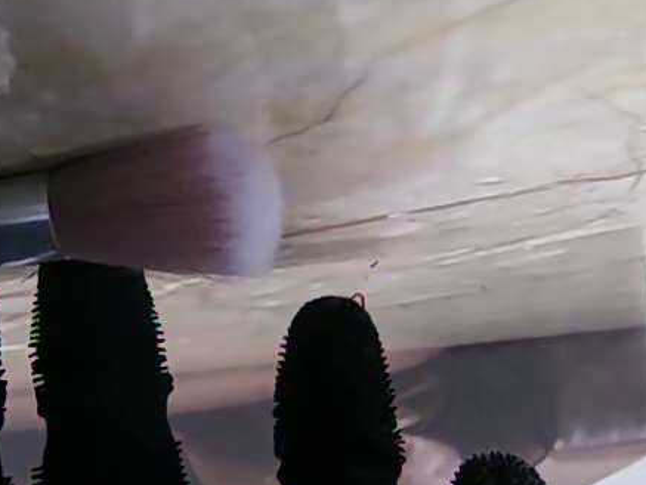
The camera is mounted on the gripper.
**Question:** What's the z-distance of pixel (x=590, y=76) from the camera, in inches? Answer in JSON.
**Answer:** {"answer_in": 3.8}

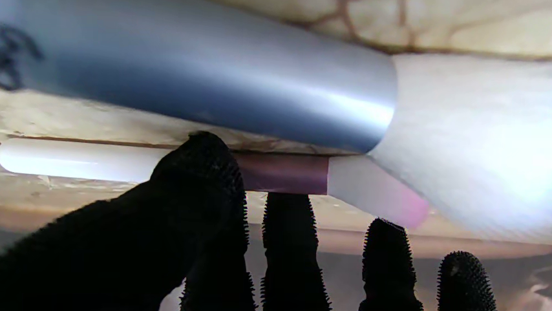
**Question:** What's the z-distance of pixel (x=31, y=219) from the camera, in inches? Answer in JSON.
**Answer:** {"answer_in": 19.3}

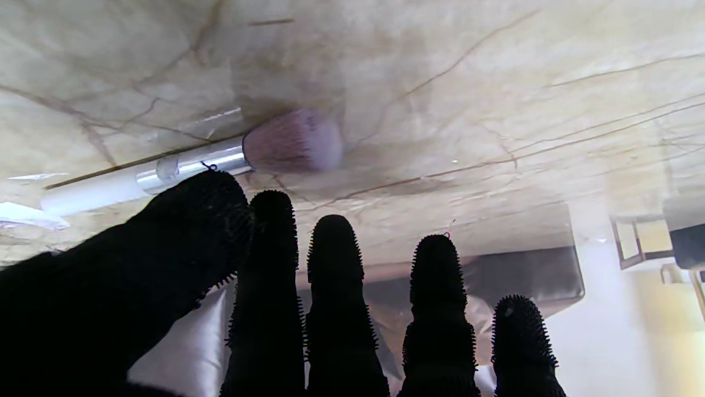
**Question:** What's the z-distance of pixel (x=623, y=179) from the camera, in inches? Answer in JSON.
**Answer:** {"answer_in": 8.0}

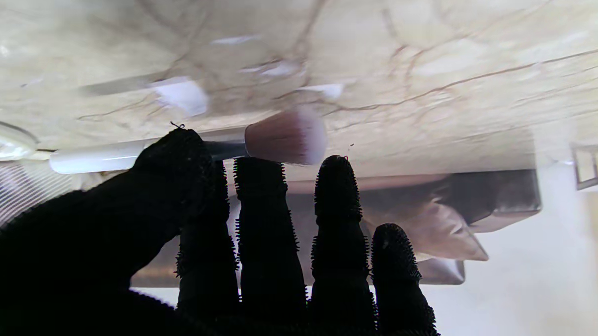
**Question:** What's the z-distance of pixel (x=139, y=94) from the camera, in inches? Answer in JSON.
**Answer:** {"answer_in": 5.9}

